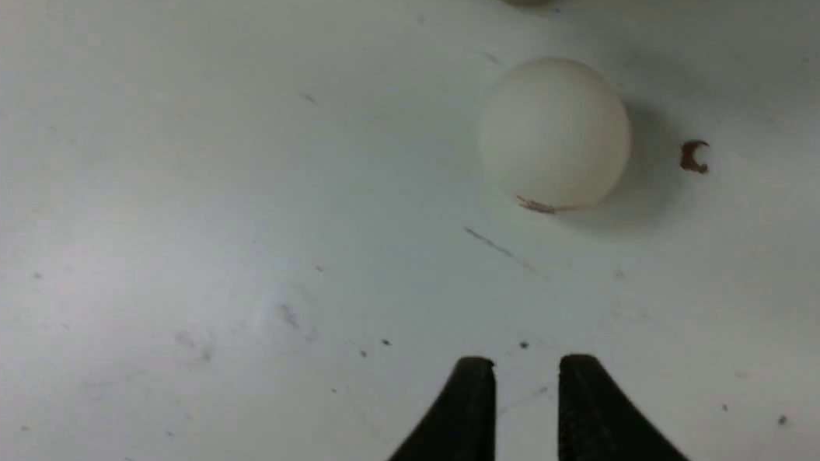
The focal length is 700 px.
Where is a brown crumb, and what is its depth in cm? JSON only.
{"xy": [688, 162], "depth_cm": 20.6}
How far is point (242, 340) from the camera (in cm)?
20.6
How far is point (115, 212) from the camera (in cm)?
21.7
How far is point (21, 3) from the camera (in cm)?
23.5
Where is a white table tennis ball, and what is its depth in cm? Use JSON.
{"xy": [556, 129], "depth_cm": 17.0}
